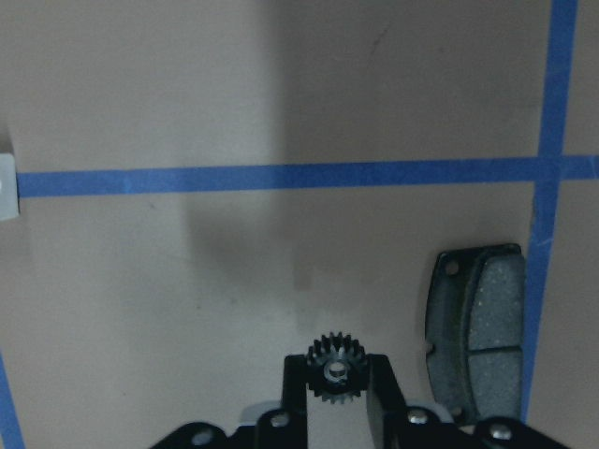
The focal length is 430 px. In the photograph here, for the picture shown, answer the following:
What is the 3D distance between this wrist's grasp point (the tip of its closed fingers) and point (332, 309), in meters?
0.04

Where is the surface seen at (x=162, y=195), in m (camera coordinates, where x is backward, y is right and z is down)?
(-0.171, -0.056, -0.011)

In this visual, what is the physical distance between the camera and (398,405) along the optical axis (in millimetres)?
121

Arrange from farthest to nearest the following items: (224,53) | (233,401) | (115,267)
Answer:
1. (233,401)
2. (115,267)
3. (224,53)

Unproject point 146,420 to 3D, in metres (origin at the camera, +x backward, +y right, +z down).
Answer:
(-0.200, -0.073, 0.091)

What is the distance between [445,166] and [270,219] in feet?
0.24

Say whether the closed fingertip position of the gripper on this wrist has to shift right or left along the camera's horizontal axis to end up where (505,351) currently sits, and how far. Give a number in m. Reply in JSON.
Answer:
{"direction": "right", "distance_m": 0.075}

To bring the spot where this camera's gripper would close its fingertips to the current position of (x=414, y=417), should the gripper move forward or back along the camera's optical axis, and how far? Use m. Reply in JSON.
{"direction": "back", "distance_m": 0.048}

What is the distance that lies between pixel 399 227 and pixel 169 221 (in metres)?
0.09

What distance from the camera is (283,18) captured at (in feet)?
0.51

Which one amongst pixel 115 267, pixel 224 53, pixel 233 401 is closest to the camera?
pixel 224 53

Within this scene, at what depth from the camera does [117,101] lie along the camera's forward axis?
0.525 feet

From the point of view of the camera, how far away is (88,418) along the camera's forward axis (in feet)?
0.65

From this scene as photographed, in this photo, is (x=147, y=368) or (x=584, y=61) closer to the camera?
(x=584, y=61)

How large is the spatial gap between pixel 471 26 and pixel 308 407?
17.4 cm

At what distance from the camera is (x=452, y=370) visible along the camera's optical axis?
191mm

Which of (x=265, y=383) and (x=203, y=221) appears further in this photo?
(x=265, y=383)

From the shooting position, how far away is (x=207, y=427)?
0.11 meters

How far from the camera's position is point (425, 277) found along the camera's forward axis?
0.18 metres

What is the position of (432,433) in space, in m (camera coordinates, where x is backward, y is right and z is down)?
(-0.106, 0.032, 0.052)

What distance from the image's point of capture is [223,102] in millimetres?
162

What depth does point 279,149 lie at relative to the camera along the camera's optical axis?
16.8 centimetres

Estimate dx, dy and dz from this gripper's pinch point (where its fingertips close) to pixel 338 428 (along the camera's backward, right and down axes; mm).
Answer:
(-45, 5, 39)

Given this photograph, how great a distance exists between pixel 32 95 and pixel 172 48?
55 millimetres

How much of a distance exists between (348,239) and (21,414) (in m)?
0.17

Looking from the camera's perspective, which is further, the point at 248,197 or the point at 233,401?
the point at 233,401

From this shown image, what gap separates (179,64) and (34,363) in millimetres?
144
